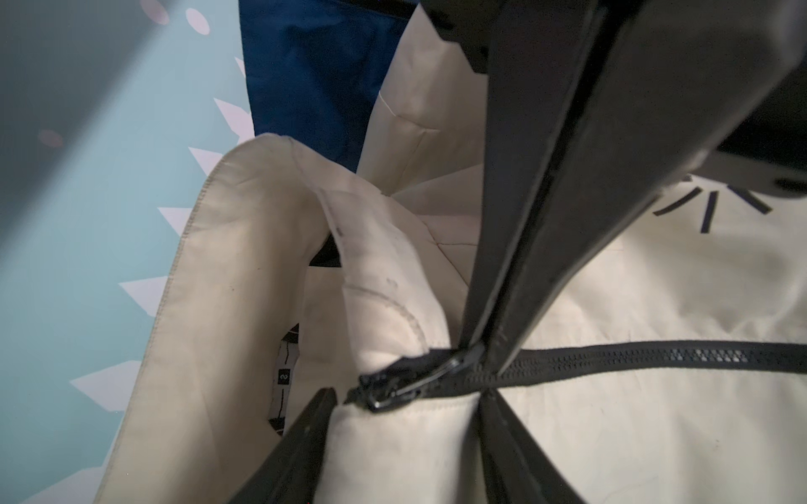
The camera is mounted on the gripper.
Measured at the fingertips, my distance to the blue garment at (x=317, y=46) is 7.7 inches.
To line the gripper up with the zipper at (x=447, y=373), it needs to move 0.4 inches right.
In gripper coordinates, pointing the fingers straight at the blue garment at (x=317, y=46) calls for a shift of 2.2 inches left and 4.4 inches up.
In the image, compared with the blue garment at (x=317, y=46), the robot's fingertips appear lower.
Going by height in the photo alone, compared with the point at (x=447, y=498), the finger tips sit higher.
